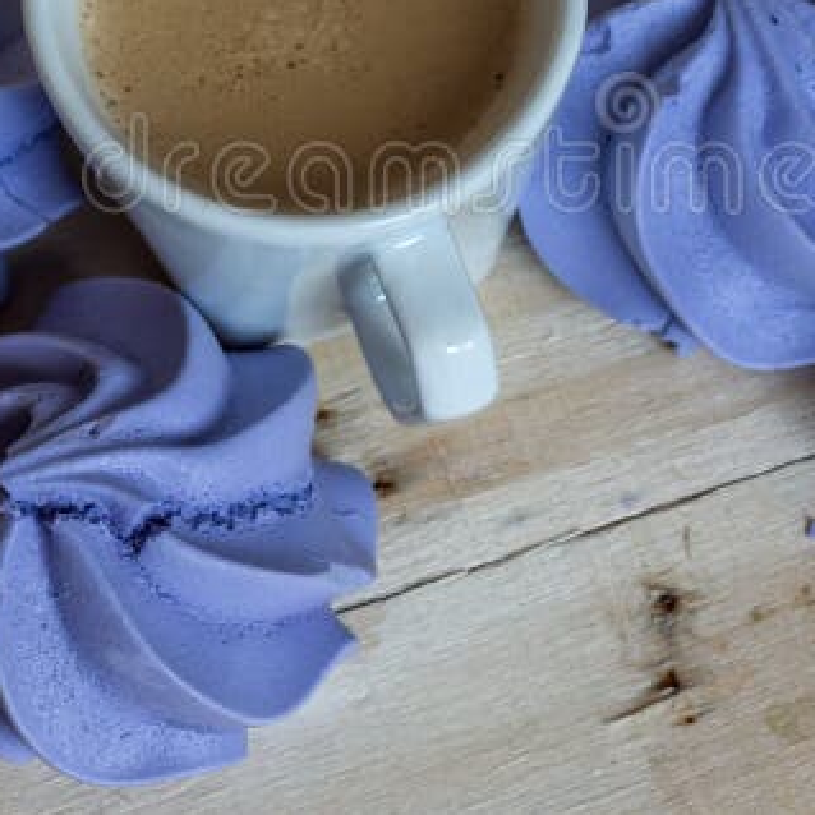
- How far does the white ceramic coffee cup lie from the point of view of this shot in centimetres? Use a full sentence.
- The white ceramic coffee cup sits 34.6 cm from the camera.
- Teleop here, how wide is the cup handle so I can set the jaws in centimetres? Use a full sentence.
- The span of the cup handle from edge to edge is 1.4 cm.
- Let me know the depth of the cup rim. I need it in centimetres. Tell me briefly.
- The cup rim sits 34.1 cm from the camera.
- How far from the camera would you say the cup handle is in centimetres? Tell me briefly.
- The camera depth at the cup handle is 34.7 cm.
